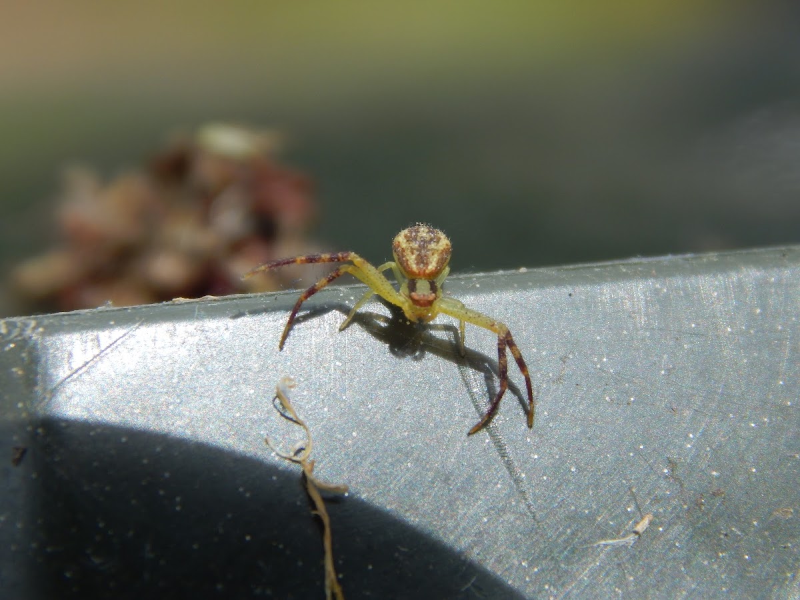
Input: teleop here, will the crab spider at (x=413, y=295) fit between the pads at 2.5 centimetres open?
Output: Yes
